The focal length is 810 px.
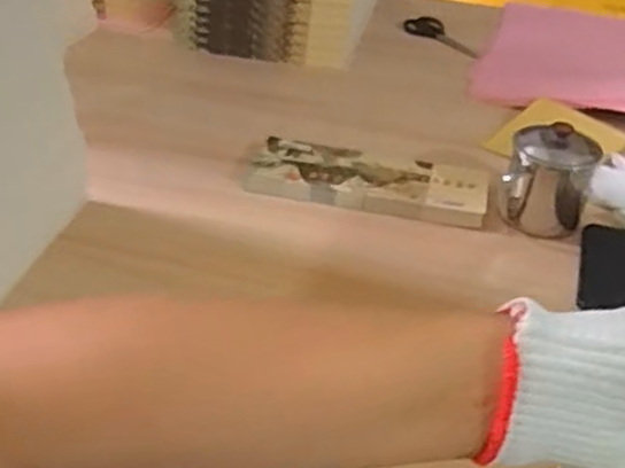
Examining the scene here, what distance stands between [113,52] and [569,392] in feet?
3.53

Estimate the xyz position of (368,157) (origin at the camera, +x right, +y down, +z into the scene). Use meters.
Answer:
(0.065, -0.089, 0.949)

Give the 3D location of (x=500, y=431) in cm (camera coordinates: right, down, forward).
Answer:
(6.9, 7.3, 30.0)

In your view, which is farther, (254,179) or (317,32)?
(317,32)

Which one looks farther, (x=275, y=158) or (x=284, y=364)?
(x=275, y=158)

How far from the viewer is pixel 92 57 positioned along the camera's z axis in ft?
3.95

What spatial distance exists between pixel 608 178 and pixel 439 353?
72.4cm

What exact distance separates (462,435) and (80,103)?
0.86 meters

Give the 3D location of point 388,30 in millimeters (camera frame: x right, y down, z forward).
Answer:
(128, -340, 1360)

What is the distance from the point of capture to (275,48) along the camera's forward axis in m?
1.21

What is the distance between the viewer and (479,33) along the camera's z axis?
1317mm

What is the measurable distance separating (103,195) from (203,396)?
61.9 centimetres

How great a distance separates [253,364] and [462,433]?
8.2cm

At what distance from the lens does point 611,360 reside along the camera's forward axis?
0.961 ft

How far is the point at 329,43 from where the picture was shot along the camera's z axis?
1197 mm

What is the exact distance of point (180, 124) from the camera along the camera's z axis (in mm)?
1061

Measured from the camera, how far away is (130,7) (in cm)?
130.9

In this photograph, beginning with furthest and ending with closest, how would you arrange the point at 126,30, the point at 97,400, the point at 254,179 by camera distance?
the point at 126,30 > the point at 254,179 > the point at 97,400

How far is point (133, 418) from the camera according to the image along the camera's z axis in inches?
11.58

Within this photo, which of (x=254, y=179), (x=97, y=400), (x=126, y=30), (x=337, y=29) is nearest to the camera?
(x=97, y=400)

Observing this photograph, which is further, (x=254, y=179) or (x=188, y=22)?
(x=188, y=22)

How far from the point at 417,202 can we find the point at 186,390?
0.62 meters

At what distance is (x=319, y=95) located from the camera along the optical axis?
1.13 metres
